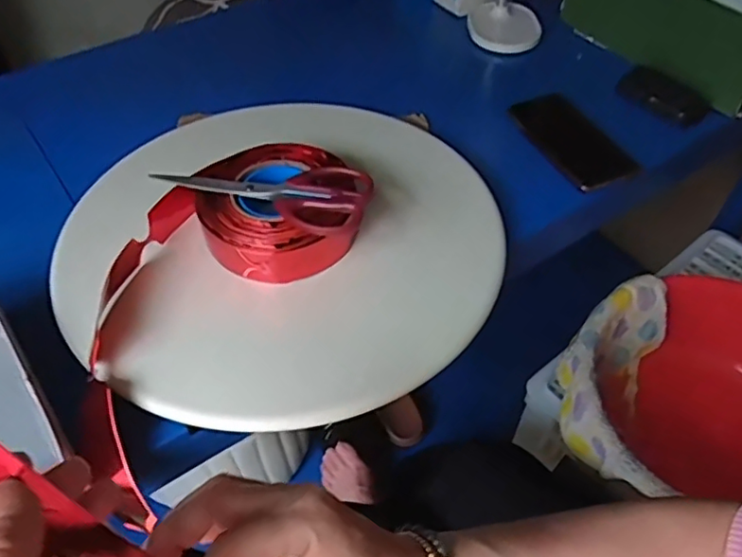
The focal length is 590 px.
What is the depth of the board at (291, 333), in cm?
56.6
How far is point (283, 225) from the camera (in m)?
0.52
